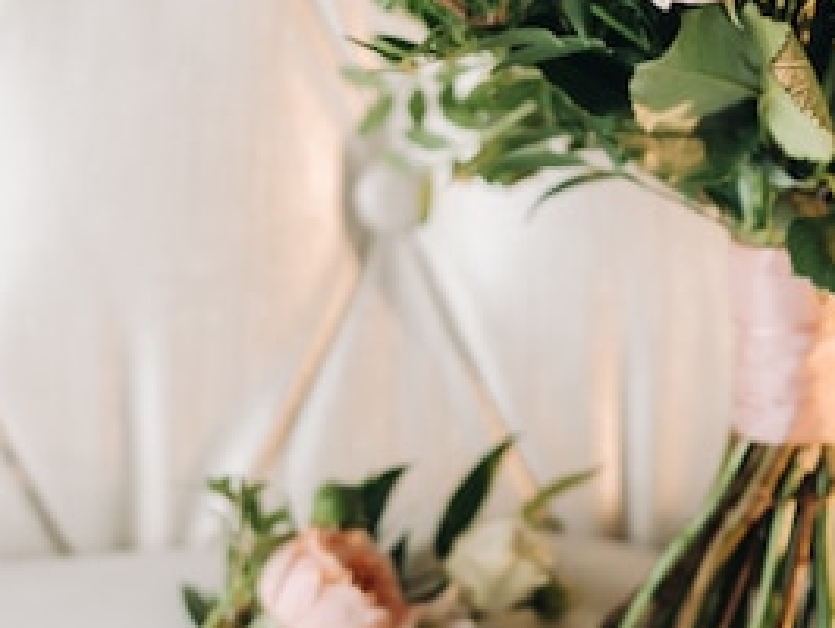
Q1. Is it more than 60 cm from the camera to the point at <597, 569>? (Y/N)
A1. Y

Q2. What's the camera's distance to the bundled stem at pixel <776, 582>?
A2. 113.4 cm

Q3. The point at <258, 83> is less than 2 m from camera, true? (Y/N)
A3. Y

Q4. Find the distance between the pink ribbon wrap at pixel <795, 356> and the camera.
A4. 112.8 cm

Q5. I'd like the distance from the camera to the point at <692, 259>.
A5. 127.8 cm

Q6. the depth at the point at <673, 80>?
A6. 101.5 cm

